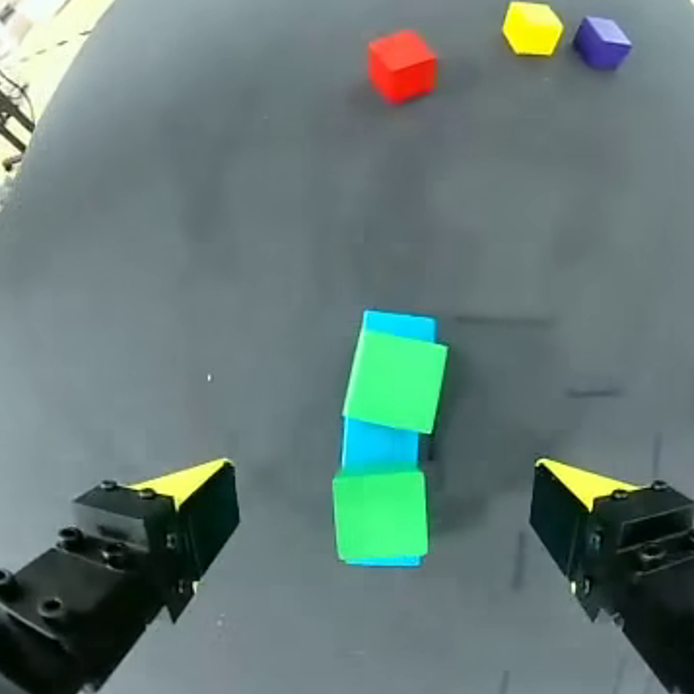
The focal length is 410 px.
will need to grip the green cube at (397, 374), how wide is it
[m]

0.029 m

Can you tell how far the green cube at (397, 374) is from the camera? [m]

0.134 m

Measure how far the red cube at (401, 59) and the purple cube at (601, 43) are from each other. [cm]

15.7 cm

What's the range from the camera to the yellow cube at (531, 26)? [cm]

21.5 cm

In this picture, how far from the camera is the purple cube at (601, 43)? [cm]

22.0 cm

